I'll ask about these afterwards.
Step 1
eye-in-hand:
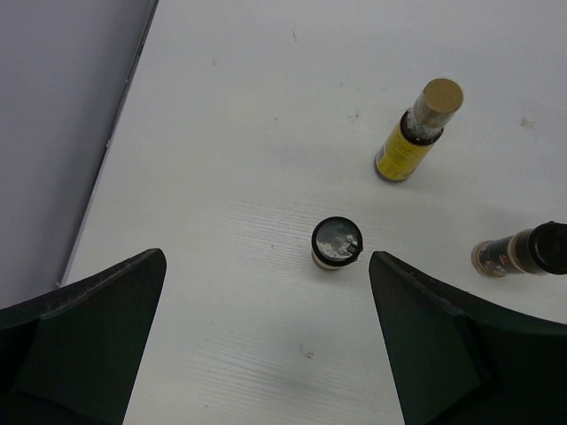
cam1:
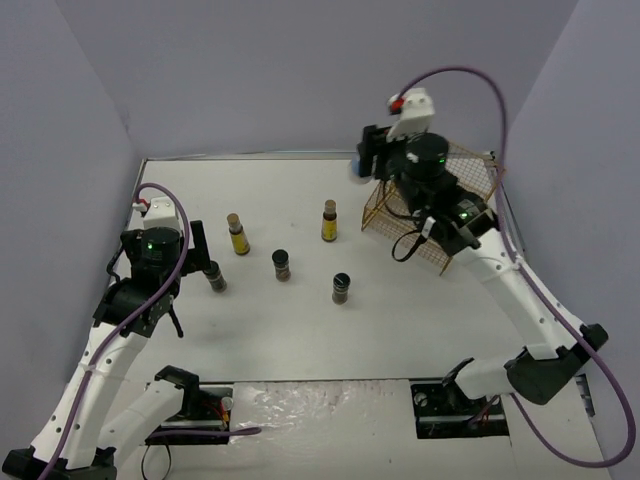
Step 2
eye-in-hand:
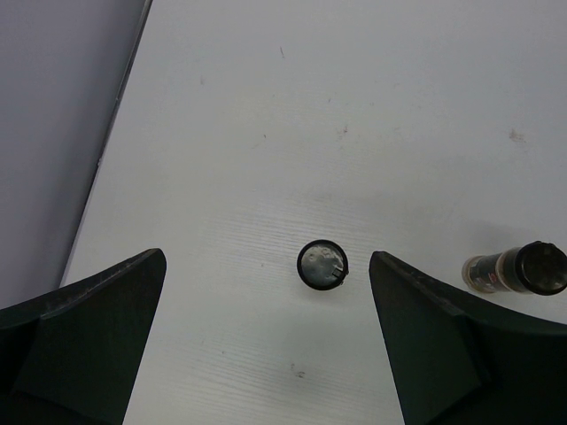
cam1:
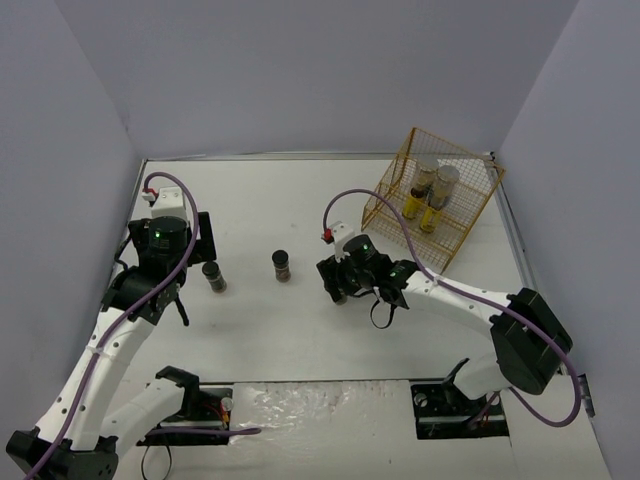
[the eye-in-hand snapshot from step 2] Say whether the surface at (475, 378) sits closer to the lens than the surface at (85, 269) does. Yes
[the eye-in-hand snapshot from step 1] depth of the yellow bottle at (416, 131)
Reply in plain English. Roughly 0.277 meters.
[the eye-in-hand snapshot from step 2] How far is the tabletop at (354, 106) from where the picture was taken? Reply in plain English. Somewhere near 0.411 meters.
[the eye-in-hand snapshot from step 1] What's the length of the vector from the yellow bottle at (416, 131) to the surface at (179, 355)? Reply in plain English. About 0.317 meters apart.
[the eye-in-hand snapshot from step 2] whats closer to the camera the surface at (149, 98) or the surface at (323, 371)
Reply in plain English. The nearer one is the surface at (323, 371).
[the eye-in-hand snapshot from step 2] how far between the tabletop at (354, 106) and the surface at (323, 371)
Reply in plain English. They're about 0.299 meters apart.
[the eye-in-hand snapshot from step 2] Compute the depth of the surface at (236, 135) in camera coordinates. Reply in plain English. That's 0.416 meters.
